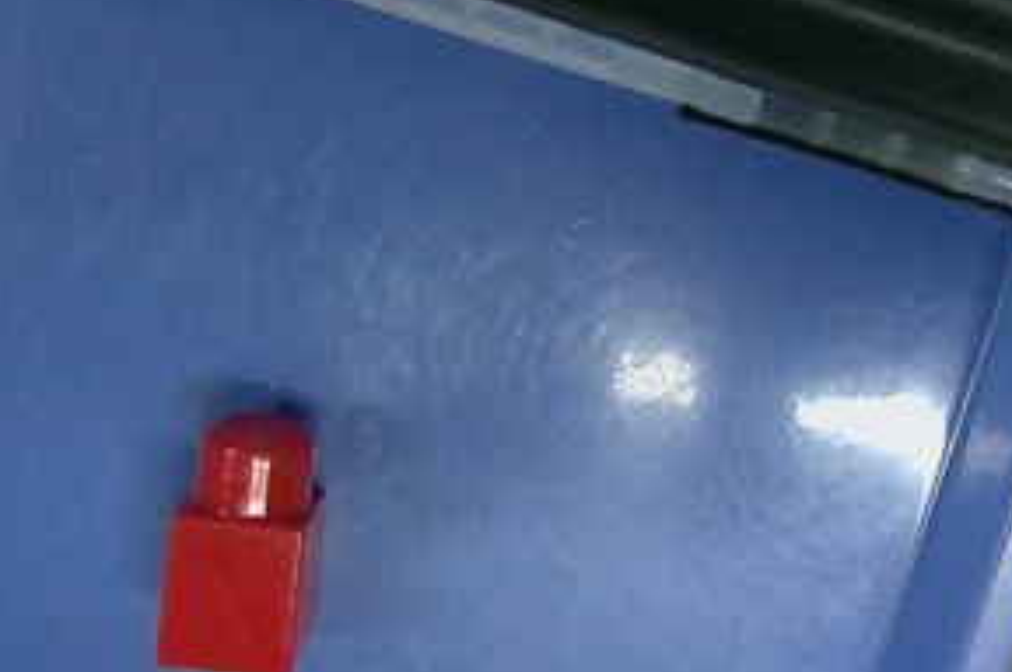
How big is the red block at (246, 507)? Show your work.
True span ~ 6.0 cm
Edges: (229, 670), (257, 413)
Apparent span = sqrt((257 - 229)**2 + (670 - 413)**2) = 259 px
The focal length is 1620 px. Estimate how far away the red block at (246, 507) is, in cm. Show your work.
Depth = focal length * true span / apparent span = 1620 * 6.0 / 259 = 37.5 cm
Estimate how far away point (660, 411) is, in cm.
41.1
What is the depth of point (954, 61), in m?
0.226
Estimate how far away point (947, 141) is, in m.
0.230
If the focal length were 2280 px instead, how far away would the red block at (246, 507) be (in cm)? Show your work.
Depth = focal length * true span / apparent span = 2280 * 6.0 / 259 = 52.8 cm
